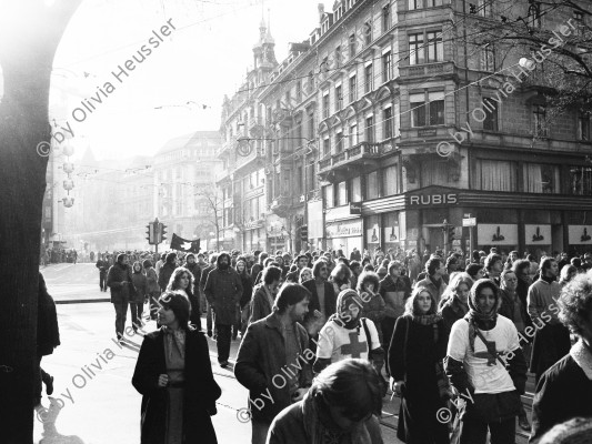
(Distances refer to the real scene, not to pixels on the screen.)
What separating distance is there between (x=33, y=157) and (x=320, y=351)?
2944 millimetres

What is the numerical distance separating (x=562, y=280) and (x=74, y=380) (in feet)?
22.9

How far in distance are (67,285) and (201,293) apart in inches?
854

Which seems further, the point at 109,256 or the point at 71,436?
the point at 109,256

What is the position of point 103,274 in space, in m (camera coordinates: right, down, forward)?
(-9.27, 2.55, 30.46)

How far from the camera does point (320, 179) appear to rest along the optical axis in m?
42.3

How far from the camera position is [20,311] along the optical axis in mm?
5089

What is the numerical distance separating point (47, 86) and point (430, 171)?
28.4m

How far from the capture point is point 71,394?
8.33 metres

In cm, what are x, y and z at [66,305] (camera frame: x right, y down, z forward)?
(-850, 310, 2337)

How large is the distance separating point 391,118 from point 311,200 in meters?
13.6

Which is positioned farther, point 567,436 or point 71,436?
point 71,436

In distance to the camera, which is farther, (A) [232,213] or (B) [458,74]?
(A) [232,213]

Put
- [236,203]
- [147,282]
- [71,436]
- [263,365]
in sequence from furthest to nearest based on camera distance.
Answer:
[236,203] > [147,282] > [71,436] > [263,365]

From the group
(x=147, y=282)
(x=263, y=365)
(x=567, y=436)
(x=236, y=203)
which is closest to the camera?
(x=567, y=436)

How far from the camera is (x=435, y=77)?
31328 mm

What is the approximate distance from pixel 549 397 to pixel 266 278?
577cm

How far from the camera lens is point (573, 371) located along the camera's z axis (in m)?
2.81

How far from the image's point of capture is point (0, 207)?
16.8ft

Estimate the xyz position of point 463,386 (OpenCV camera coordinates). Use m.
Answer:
(1.29, 1.27, 4.81)

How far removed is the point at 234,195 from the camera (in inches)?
2606

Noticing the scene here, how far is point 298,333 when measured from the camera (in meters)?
5.02

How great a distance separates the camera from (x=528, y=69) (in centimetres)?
2775
